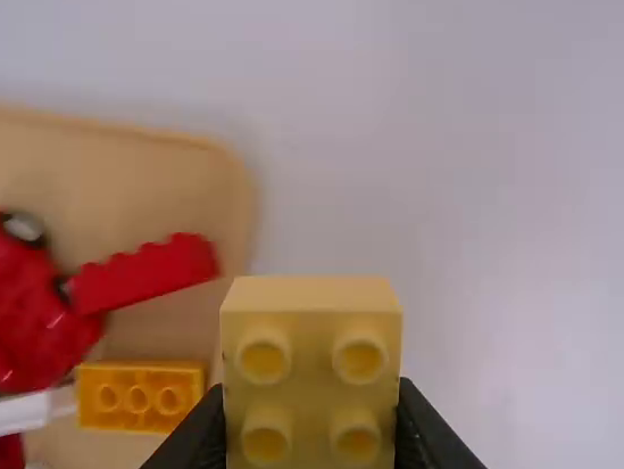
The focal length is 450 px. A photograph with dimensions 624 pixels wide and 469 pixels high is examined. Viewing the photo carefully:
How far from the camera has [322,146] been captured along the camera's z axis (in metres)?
0.22

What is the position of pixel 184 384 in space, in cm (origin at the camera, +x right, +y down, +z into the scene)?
(-6.1, 7.1, 20.9)

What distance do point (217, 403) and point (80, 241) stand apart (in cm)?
20.0

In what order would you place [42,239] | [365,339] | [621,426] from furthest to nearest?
[42,239]
[621,426]
[365,339]

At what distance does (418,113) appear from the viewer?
0.22m

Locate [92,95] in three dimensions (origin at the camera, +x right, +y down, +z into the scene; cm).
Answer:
(-12.4, -7.8, 24.9)

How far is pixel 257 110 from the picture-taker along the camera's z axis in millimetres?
231

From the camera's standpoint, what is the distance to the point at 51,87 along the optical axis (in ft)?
0.83

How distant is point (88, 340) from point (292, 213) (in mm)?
120

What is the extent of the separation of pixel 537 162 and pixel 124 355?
0.752 feet

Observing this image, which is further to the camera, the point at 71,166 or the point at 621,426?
the point at 71,166

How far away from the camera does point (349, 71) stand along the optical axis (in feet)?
0.73

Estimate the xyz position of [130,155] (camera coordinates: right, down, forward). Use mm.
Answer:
(-99, -43, 241)

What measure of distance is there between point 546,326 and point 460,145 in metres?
0.09

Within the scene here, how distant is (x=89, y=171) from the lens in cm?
24.5

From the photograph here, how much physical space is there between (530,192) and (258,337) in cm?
17.0

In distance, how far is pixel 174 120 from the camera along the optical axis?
23.9 cm

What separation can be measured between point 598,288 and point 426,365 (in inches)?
3.31

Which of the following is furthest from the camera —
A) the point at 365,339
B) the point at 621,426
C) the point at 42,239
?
the point at 42,239

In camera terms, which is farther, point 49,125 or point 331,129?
point 49,125

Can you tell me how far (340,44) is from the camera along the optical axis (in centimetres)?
22.5

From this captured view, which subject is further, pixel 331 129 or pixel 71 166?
pixel 71 166

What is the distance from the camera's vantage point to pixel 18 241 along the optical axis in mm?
223
